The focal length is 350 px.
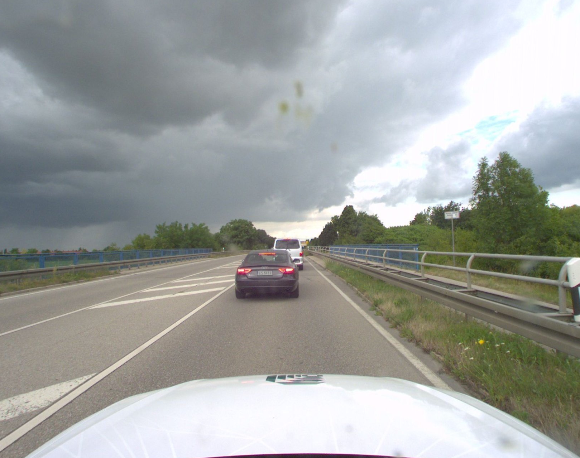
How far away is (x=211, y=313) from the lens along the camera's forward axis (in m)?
7.81

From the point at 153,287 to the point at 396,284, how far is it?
8974mm

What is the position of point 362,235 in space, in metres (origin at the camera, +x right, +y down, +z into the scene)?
(10.31, 0.93, 49.30)

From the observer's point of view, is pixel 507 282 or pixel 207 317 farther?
pixel 507 282

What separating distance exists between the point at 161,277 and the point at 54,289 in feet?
15.9

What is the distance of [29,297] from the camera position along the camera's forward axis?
1101cm

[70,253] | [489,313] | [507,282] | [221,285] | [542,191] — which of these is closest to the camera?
[489,313]

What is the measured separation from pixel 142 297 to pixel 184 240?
122 ft

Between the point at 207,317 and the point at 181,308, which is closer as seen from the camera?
the point at 207,317

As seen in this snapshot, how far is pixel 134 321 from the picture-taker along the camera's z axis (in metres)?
7.06

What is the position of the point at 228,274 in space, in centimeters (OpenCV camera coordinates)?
(-332, 243, 1859)

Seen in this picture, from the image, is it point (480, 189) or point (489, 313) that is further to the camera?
point (480, 189)

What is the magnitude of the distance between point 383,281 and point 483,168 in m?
6.74

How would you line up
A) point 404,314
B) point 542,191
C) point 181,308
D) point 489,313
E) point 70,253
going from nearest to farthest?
1. point 489,313
2. point 404,314
3. point 181,308
4. point 542,191
5. point 70,253

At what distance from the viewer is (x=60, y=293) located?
11.6m

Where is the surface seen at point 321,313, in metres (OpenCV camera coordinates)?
(0.68, 1.82, 7.44)

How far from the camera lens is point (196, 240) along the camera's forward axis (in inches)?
1850

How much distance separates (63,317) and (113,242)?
4068 cm

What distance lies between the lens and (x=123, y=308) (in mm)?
8611

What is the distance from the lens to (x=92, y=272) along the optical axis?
19.1 meters

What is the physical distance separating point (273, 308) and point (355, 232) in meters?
46.5

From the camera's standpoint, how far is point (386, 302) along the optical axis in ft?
24.1

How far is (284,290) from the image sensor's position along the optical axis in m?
9.16
